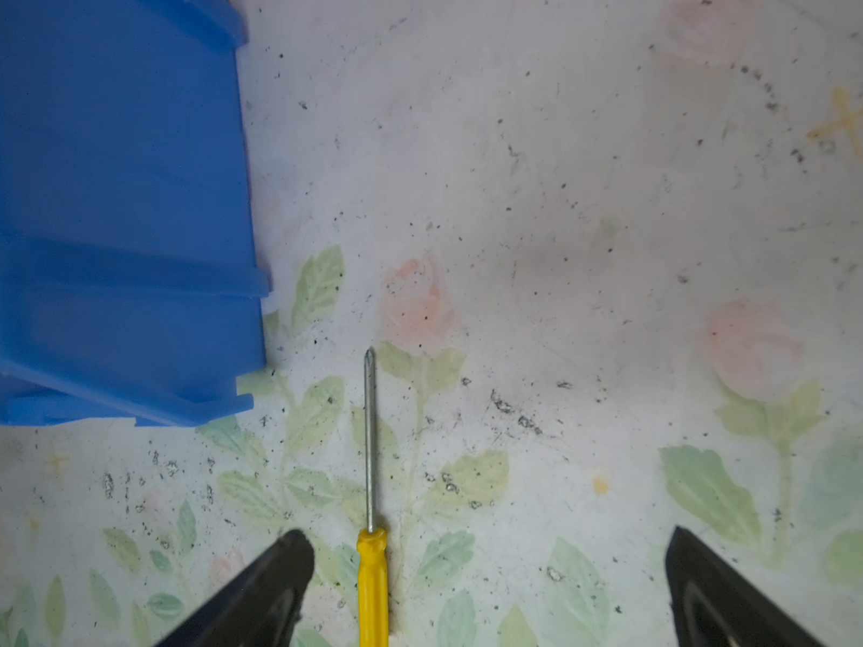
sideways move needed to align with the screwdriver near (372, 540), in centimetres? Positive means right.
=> -6.1
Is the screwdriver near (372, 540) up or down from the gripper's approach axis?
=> down
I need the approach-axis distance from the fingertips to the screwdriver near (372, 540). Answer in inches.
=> 2.8
